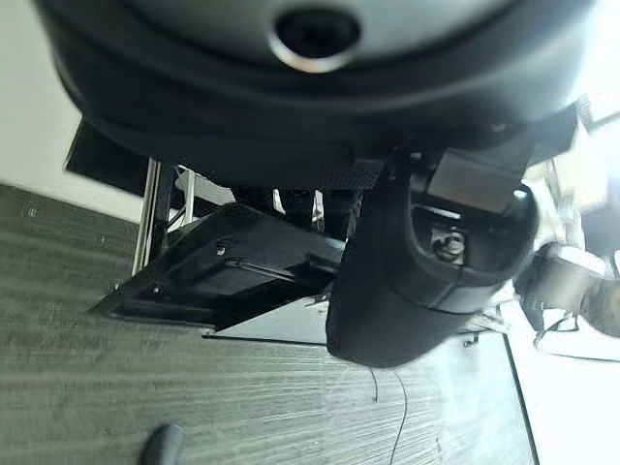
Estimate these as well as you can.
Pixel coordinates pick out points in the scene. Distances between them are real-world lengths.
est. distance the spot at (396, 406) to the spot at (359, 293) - 1291 millimeters
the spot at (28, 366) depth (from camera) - 466 millimeters
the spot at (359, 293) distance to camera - 72 millimeters
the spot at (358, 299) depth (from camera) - 73 millimeters
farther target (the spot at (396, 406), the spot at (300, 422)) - the spot at (396, 406)
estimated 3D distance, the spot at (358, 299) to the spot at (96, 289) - 665 millimeters
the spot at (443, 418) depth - 1427 millimeters
